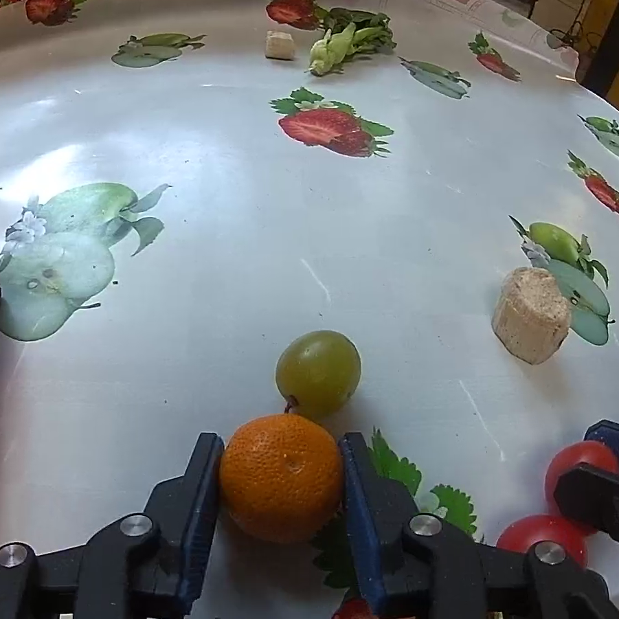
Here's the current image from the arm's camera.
A grasp on the green grape at pixel (321, 364) requires a jaw opening of about 27 mm.
When the orange at pixel (279, 463) and the green grape at pixel (321, 364) are compared by distance to the camera, the closer is the orange.
